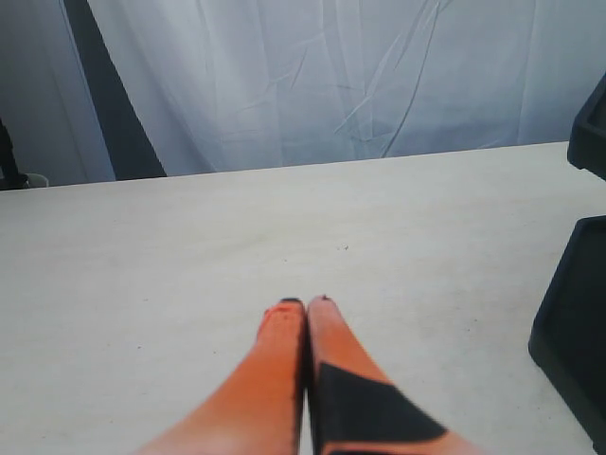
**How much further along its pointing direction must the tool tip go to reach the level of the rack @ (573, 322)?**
0.191 meters in the pointing direction.

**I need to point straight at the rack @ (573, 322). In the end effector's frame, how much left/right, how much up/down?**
Shift 0.197 meters right and 0.128 meters down.

